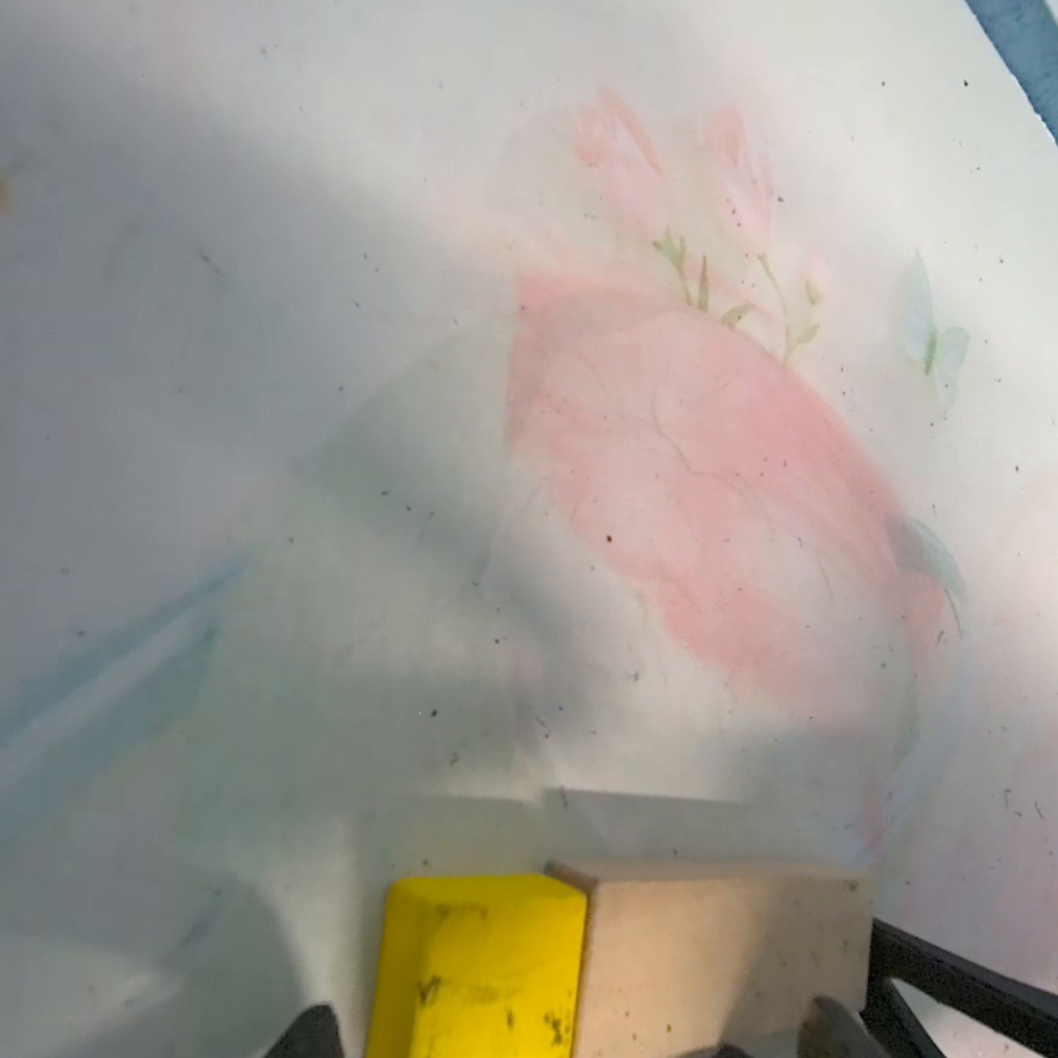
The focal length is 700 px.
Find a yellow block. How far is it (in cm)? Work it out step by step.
Position in the image: (478, 971)
Opposite edges: (370, 1026), (570, 1051)
Size in pixels = sqrt((570 - 370)^2 + (1051 - 1026)^2) = 202 px
True size: about 3.2 cm
Distance from the camera = focal length * true size / size in pixels = 700 * 3.2 / 202 = 11.1 cm
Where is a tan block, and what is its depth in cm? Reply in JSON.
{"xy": [714, 941], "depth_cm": 13.4}
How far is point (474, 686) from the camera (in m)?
0.116
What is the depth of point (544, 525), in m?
0.125
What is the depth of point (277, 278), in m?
0.098
